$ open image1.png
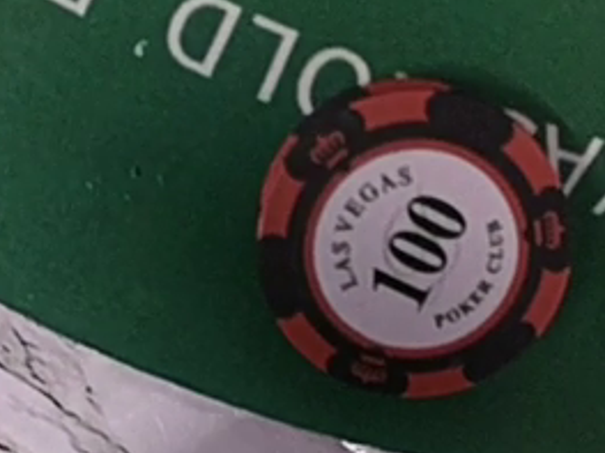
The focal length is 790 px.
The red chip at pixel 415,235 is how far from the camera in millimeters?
roughly 97 millimetres
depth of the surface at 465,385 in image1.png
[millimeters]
roughly 101 millimetres
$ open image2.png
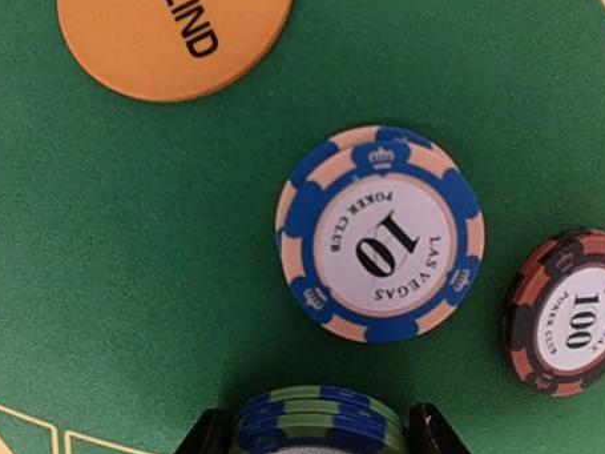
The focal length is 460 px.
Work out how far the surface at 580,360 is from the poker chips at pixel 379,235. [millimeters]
roughly 61 millimetres
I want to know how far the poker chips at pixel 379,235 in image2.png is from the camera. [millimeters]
roughly 86 millimetres
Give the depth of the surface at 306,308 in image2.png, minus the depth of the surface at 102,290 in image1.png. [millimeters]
-23 millimetres
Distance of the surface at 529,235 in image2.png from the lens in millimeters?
roughly 94 millimetres
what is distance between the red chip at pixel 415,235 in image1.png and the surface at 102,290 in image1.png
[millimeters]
roughly 45 millimetres
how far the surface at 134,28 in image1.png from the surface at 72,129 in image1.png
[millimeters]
roughly 16 millimetres
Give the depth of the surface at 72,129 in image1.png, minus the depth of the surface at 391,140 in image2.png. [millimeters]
21 millimetres
